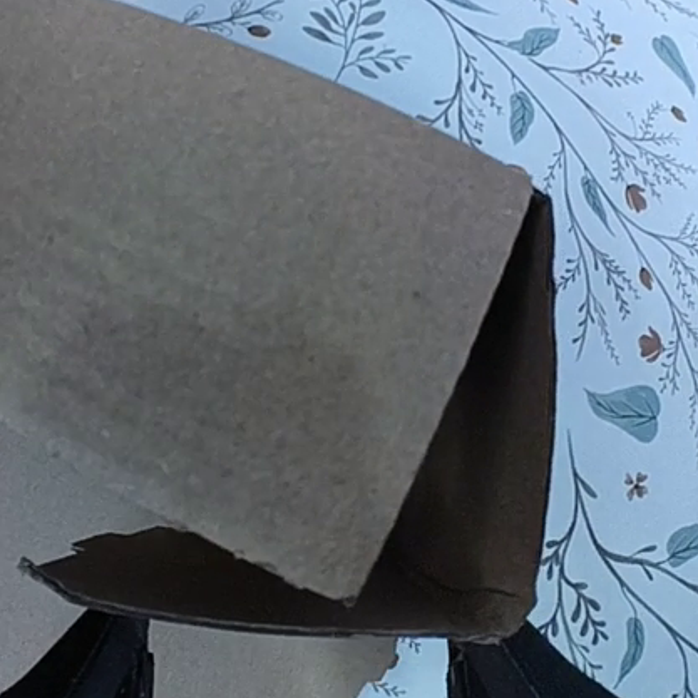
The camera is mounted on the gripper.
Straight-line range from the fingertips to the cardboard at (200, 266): 6.6 centimeters.
